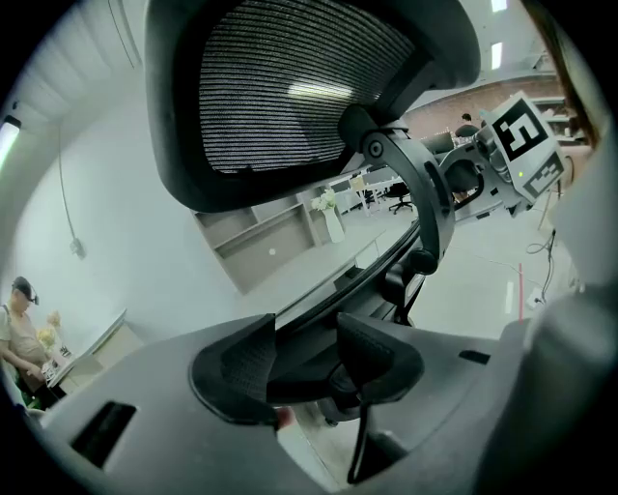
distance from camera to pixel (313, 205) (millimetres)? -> 929 mm from the camera.
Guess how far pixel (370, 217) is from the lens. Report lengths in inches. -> About 129 in from the camera.
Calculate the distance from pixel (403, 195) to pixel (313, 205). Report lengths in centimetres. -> It's about 255 cm.
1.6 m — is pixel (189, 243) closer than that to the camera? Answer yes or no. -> Yes
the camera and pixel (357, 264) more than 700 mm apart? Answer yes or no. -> Yes
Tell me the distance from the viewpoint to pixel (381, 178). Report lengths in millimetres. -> 2601 mm or so.
